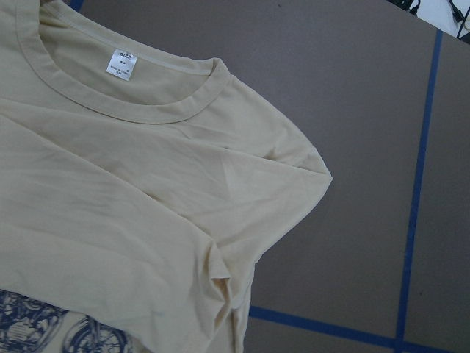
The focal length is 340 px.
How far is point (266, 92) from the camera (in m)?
0.35
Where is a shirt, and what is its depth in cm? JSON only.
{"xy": [150, 184], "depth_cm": 30.4}
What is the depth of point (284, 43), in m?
0.37
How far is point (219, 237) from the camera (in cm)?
31.3
